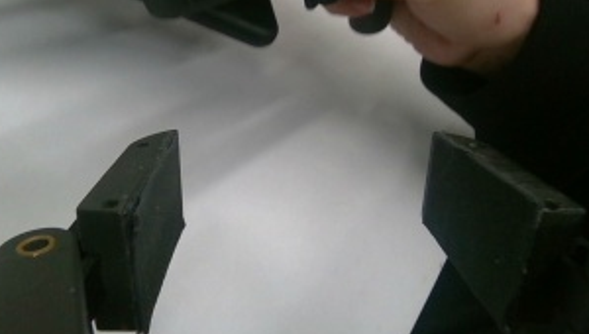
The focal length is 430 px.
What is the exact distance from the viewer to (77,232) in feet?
0.235

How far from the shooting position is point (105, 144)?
169 mm

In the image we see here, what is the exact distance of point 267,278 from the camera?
0.189 m

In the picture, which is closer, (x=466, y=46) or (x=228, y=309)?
(x=228, y=309)

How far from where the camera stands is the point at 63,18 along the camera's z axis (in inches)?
7.15

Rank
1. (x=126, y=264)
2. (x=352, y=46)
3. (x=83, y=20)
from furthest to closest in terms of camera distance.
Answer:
1. (x=352, y=46)
2. (x=83, y=20)
3. (x=126, y=264)

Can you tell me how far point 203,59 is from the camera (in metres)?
0.221

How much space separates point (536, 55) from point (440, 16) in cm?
6.8

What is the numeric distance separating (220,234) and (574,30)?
8.51 inches

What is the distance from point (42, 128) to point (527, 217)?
0.160 metres

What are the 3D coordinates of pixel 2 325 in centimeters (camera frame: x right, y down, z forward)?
(-3.7, 2.0, 5.1)

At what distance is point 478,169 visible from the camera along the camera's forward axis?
0.091 m

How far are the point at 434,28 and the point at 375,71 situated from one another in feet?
0.302

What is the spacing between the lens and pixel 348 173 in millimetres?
251

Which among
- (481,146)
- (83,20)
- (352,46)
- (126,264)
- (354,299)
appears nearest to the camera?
(126,264)

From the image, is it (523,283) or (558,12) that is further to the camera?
(558,12)

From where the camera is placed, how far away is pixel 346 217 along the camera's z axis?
0.770 ft

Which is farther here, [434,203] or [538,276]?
[434,203]

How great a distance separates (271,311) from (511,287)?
11.9 cm

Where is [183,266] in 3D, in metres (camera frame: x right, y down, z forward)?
(-0.044, 0.039, 0.168)

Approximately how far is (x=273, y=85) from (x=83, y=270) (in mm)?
190

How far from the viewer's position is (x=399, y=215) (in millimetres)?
263

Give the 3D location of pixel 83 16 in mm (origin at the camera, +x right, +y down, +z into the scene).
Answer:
(-98, -69, 188)
